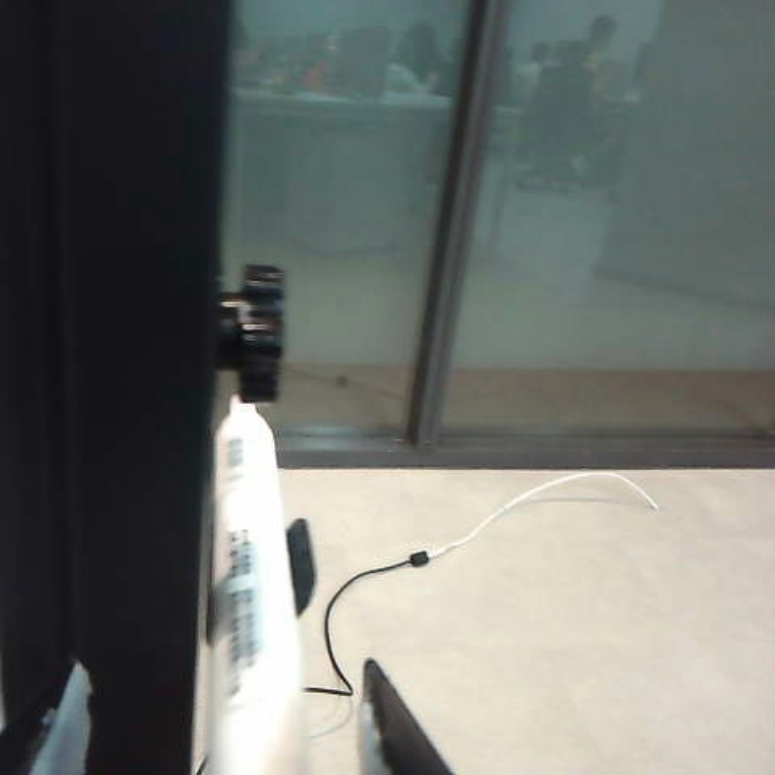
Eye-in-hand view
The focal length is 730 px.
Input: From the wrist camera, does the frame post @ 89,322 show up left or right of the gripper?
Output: That's left.
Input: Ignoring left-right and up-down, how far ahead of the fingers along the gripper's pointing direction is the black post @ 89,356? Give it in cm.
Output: Looks like 2.7 cm.
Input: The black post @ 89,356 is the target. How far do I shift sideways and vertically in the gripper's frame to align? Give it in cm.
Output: To line the gripper up with the black post @ 89,356 in its own frame, it should move 2.0 cm to the left and 3.1 cm up.
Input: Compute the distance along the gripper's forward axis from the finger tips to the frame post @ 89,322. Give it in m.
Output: 0.028 m ahead.
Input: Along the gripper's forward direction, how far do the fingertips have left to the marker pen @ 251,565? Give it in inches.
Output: Approximately 1.3 in.
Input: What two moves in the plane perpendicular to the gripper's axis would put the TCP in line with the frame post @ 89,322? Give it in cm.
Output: You'd move 2.0 cm to the left and 3.6 cm up.
